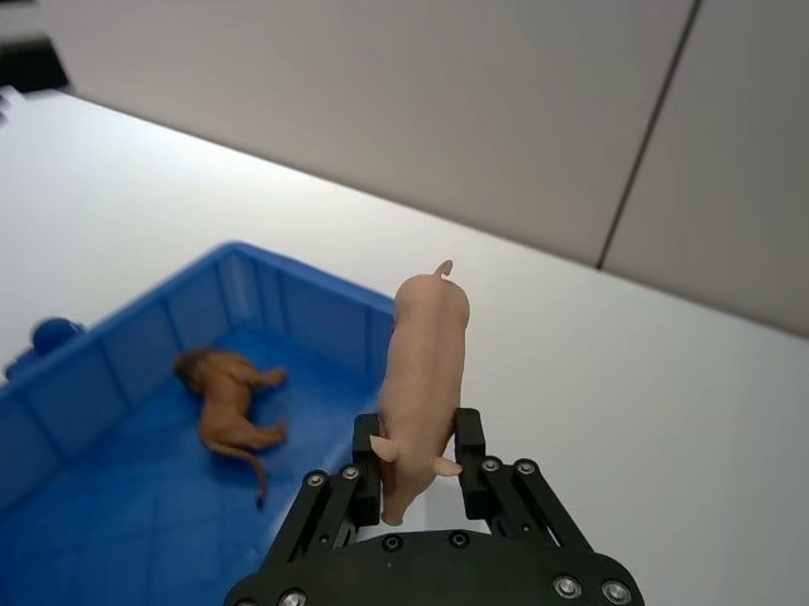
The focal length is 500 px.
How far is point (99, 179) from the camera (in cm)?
57.9
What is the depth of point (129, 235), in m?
0.499
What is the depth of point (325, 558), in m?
0.109
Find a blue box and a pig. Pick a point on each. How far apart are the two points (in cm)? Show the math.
Blue box: at (119, 510), depth ≈ 28.0 cm
Pig: at (420, 394), depth ≈ 16.6 cm
Difference across the image ≈ 18.8 cm
Depth difference = 28.0 - 16.6 = 11.4 cm
Total distance = √(difference across the image² + depth difference²) = √(18.8² + 11.4²) = 22.0 cm
